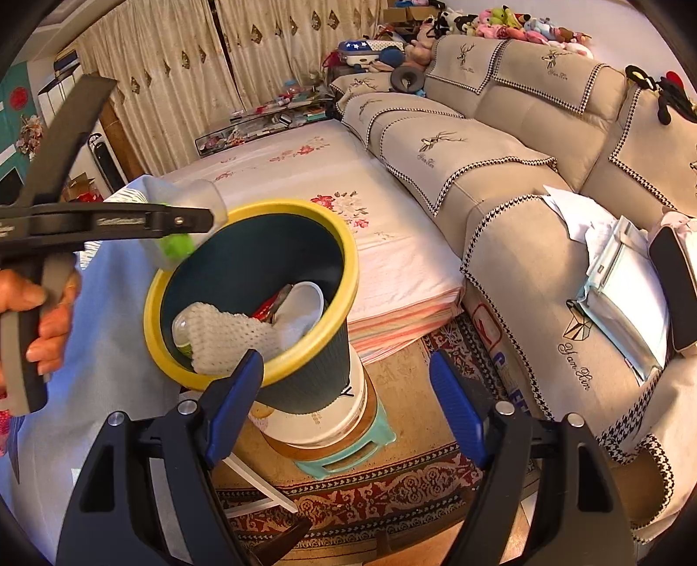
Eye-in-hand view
<question>Distance of the white cup @ x=304, y=300 from the lens?
(a) 8.1 inches
(b) 14.6 inches</question>
<answer>(b) 14.6 inches</answer>
<question>The spot at x=323, y=118: less than 110 inches from camera?
(a) Yes
(b) No</question>
<answer>(a) Yes</answer>
<question>Can you tell if the green stool @ x=348, y=454 is more than 7 inches away from the camera?
(a) No
(b) Yes</question>
<answer>(b) Yes</answer>
<question>what is distance between the green stool @ x=348, y=454 and the white cup @ x=304, y=300
(a) 12.9 inches
(b) 7.7 inches</question>
<answer>(a) 12.9 inches</answer>
<question>I'd like to know the distance between the spot at x=262, y=216 and the spot at x=460, y=245.
(a) 12.9 inches
(b) 25.5 inches</question>
<answer>(b) 25.5 inches</answer>
<question>Work out how far the spot at x=516, y=421 is from the camera's viewpoint.
(a) 1.2 inches
(b) 5.0 inches
(c) 10.3 inches
(d) 2.4 inches</question>
<answer>(d) 2.4 inches</answer>
<question>i need the depth for the spot at x=262, y=216
(a) 22.6 inches
(b) 12.2 inches</question>
<answer>(b) 12.2 inches</answer>
